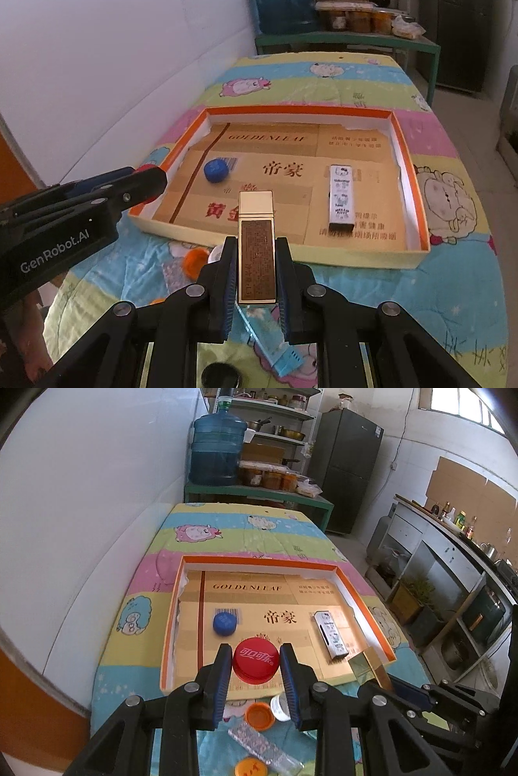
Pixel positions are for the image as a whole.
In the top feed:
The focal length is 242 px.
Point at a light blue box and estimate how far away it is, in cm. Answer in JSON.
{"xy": [278, 355], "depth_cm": 14.4}
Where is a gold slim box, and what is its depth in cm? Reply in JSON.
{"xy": [257, 250], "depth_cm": 11.3}
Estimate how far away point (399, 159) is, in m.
0.266
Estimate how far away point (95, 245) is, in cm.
7.8
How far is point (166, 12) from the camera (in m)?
0.384
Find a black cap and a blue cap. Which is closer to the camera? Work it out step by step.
Black cap: at (221, 380), depth: about 13.3 cm
Blue cap: at (216, 170), depth: about 28.9 cm
Comparison: 13.3 < 28.9
Answer: black cap
